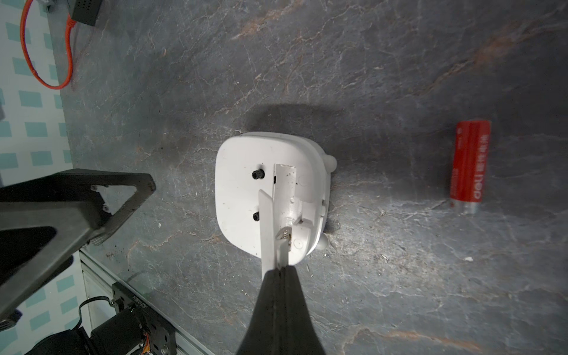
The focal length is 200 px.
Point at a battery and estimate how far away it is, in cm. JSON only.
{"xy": [468, 166], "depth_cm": 10.8}
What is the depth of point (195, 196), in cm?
24.8
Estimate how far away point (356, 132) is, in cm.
14.4
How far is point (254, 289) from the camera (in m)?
0.220
